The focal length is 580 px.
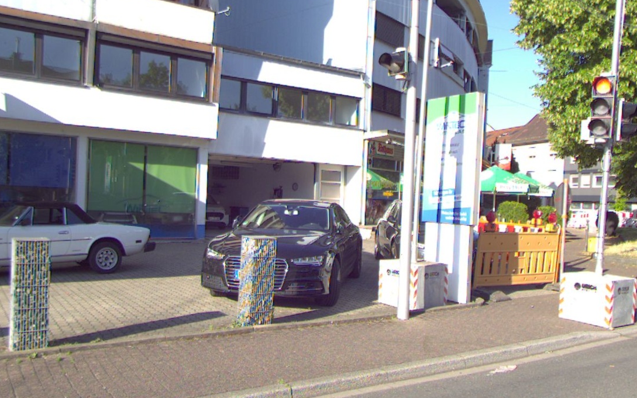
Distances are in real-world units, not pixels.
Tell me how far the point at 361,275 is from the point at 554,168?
66497mm

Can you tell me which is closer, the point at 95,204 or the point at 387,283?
the point at 387,283

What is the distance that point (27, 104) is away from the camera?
14717mm

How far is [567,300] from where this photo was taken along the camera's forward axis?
26.7 feet

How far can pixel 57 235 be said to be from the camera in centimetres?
991

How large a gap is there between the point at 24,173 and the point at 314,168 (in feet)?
32.4

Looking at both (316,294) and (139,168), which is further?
(139,168)

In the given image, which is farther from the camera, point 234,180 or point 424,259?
point 234,180

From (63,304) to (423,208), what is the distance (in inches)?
213

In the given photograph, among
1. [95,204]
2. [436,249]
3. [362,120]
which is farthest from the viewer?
[362,120]

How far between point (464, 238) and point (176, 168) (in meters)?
11.4

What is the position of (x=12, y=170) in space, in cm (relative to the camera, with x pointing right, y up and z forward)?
(-822, 72, 1522)

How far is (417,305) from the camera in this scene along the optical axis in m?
7.83

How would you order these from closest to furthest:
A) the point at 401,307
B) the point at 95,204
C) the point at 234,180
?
the point at 401,307
the point at 95,204
the point at 234,180

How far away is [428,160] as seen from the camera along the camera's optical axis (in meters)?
9.20

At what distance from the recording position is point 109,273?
32.9ft

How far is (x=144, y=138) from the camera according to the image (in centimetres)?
1713

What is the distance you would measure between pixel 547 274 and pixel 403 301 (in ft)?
14.3

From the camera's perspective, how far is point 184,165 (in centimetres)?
1795

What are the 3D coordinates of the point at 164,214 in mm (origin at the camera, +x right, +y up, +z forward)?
(-4768, -469, 17614)

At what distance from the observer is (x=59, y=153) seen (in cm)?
1591

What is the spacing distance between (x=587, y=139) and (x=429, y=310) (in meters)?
3.30

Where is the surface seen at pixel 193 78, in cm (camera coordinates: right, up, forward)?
(-402, 372, 1841)
